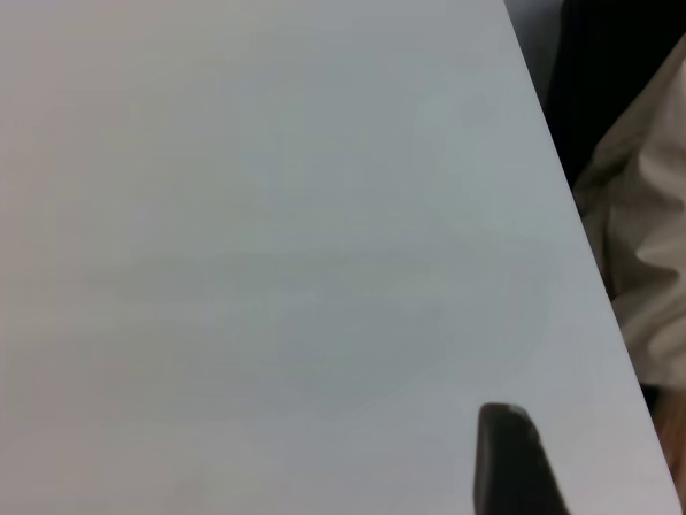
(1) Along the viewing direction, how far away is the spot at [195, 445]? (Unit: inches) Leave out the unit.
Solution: 18.7
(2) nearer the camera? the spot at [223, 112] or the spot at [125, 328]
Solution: spot at [125, 328]
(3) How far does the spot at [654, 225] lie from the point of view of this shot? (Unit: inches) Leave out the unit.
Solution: 30.0
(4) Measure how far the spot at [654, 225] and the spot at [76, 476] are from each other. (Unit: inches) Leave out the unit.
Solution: 24.4
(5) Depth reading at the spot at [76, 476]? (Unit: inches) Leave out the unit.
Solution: 18.1
